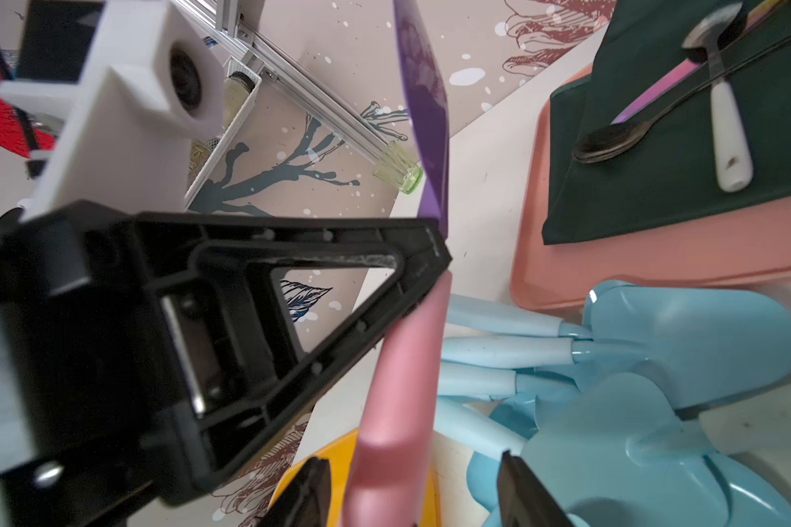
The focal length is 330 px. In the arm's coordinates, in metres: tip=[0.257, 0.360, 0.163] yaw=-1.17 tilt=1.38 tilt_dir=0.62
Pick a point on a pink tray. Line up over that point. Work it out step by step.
Pink tray: pixel (764, 230)
Going straight down, the gripper lands at: (412, 471)
Offset right in the image ≈ 0.128 m
Offset up in the image ≈ 0.117 m
Image right, in the arm's axes = (cos(yaw), sin(yaw)) = (cos(-1.17), sin(-1.17)) = (0.390, -0.921)
Image up, in the arm's axes = (-sin(yaw), cos(yaw)) = (0.921, 0.390)
Move = offset right · image right + offset up · image up = 0.128 · (0.390, -0.921) + 0.117 · (0.921, 0.390) = (0.158, -0.072) m
New position = tip + move = (0.257, 0.360) + (0.158, -0.072) = (0.415, 0.288) m
Length of the move = √(0.158² + (-0.072)²) = 0.174 m
Already lined up (within 0.02 m)? 0.174 ≥ 0.02, so no
